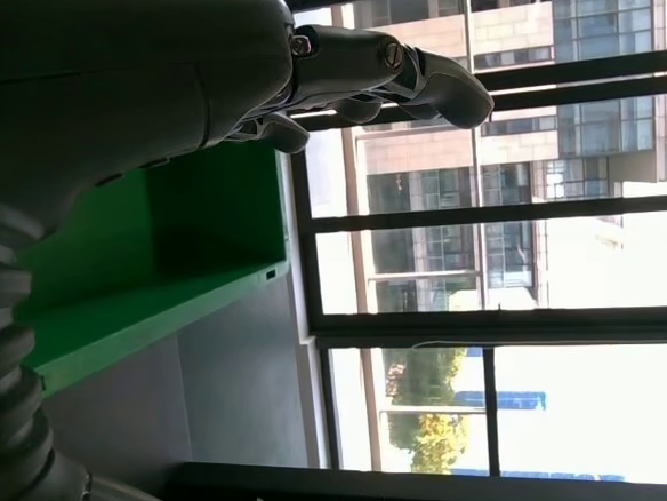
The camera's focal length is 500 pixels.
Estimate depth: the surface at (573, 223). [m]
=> 2.29 m
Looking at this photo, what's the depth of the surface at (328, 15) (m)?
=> 2.61 m
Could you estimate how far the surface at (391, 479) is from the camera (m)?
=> 0.42 m
